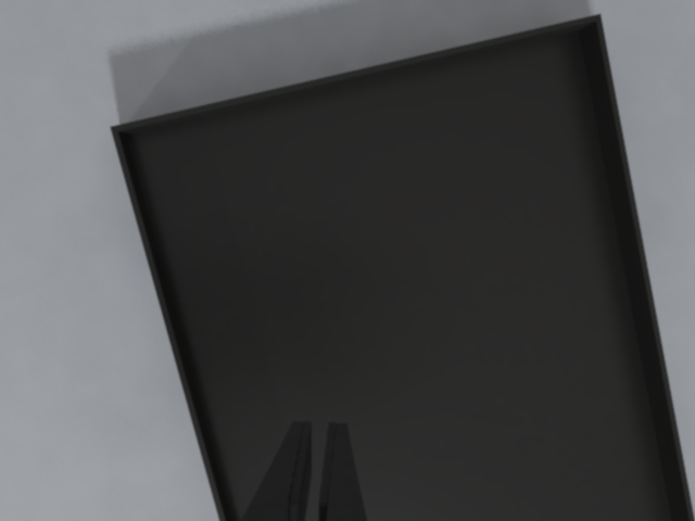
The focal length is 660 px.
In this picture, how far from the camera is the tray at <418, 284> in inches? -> 9.7
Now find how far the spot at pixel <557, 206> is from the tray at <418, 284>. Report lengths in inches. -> 2.3
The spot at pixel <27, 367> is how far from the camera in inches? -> 9.2
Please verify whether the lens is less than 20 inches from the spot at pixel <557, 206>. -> Yes
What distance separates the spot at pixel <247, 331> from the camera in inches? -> 9.4
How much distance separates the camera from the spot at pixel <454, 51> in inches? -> 8.9
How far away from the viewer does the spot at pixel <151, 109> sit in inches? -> 9.1
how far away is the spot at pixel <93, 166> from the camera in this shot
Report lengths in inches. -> 9.1
